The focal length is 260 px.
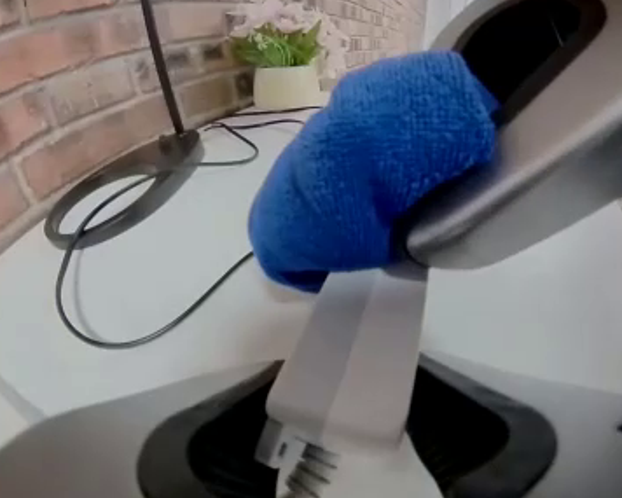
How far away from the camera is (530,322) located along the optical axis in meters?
0.113

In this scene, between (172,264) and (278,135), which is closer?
(172,264)

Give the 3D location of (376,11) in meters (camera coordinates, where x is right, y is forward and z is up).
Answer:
(0.271, 0.912, 1.094)

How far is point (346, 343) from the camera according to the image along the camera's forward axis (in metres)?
0.066

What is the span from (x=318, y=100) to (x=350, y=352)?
513mm

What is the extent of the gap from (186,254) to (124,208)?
0.085 metres

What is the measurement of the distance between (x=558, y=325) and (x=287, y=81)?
19.19 inches

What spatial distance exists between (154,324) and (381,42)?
153.5 centimetres

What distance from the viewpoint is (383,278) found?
3.00 inches

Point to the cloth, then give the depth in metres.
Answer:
(369, 173), 0.059 metres

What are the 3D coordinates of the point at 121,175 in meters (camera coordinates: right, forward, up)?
(-0.227, 0.276, 0.083)

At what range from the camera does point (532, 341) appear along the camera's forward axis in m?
0.106

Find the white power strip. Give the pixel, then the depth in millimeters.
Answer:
(353, 360), 62 millimeters

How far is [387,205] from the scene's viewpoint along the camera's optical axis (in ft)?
0.211

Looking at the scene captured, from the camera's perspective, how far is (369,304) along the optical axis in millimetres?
72

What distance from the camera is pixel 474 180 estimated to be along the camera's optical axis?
5.7 centimetres

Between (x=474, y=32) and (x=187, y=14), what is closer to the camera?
(x=474, y=32)

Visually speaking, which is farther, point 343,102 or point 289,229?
point 289,229

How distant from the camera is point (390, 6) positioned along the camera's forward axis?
41.63 inches
